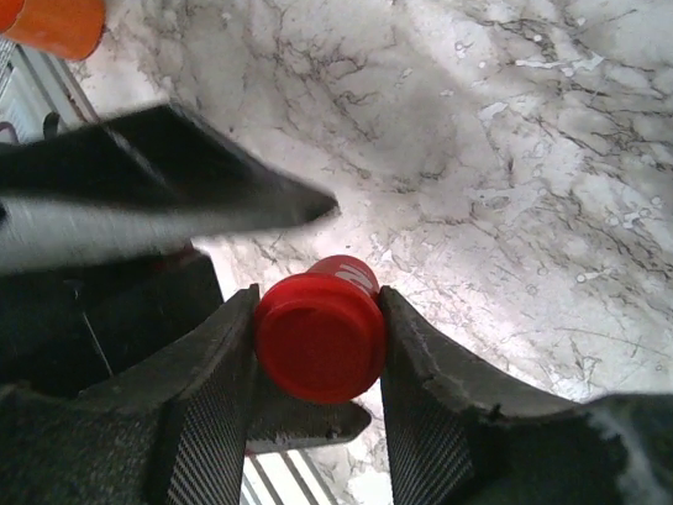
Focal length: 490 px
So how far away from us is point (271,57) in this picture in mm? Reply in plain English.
From the viewpoint of this photo, point (271,57) is 394 mm away.
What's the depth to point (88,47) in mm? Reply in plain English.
Judging by eye, point (88,47) is 514 mm from the camera.
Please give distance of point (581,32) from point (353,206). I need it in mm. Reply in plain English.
Between point (581,32) and point (353,206), the distance is 175 mm.
